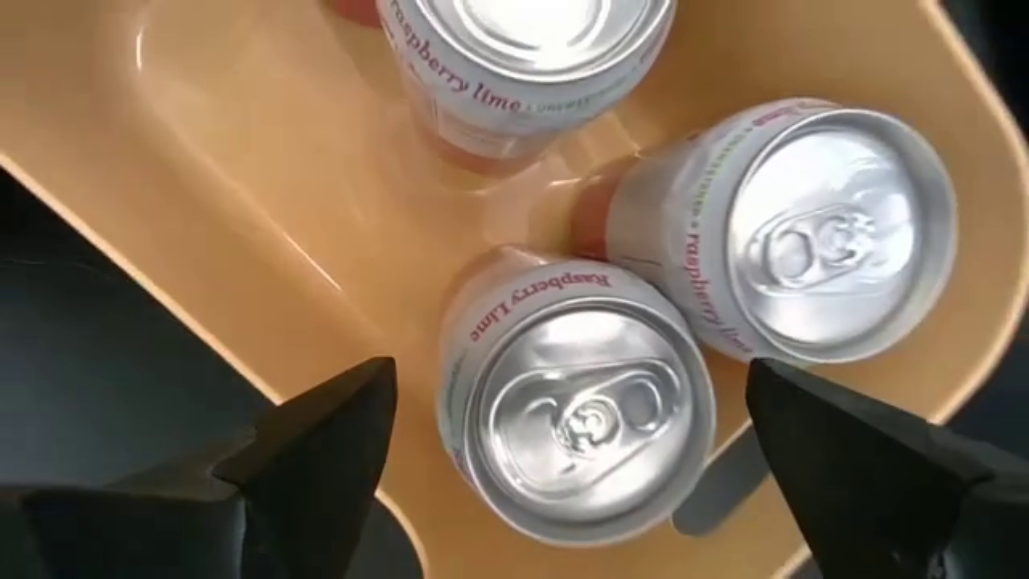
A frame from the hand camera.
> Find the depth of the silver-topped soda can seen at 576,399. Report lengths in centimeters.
Its depth is about 9.7 centimeters.
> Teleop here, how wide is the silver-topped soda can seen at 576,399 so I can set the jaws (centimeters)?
I'd say 5.5 centimeters.
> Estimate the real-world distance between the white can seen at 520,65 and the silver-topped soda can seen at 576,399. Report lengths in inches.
Roughly 2.5 inches.
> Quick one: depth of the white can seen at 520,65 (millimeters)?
Approximately 96 millimeters.
